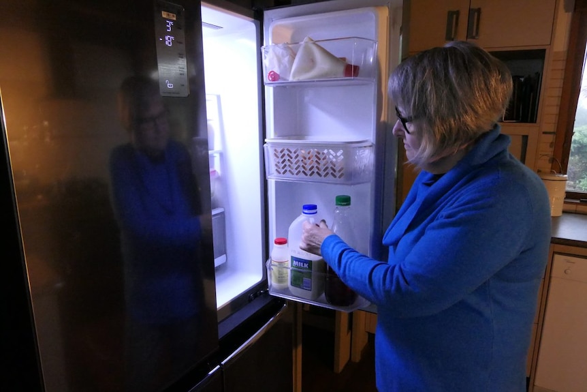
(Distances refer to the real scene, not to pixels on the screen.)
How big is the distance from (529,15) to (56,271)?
7.67 feet

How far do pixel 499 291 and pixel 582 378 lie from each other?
5.14 ft

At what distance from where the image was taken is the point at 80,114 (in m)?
0.70

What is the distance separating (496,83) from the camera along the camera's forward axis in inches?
33.3

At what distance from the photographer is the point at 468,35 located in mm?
2143

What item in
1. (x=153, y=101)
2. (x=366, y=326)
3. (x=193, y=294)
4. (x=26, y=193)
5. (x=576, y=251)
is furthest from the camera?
(x=366, y=326)

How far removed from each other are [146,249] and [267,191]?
61 centimetres

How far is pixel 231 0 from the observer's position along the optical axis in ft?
3.71

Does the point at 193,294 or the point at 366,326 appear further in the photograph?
the point at 366,326

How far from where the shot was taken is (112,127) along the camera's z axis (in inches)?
29.7

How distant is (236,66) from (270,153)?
1.13ft

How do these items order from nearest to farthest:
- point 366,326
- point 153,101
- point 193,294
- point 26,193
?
point 26,193, point 153,101, point 193,294, point 366,326

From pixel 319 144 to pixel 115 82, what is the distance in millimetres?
612

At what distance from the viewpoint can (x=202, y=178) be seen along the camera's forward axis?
3.27 ft

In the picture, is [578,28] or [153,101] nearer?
[153,101]

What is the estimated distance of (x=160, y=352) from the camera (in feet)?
3.06

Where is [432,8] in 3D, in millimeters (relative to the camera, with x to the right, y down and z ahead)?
(790, -1062, 2217)

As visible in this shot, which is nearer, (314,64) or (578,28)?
(314,64)

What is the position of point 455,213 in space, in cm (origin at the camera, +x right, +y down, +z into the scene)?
(35, 4, 83)

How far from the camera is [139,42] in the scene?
0.79 meters

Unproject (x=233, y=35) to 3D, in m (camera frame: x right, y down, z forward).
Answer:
(-0.20, -0.54, 1.33)

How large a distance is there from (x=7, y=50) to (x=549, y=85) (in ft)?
8.33

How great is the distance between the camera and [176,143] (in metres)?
0.91
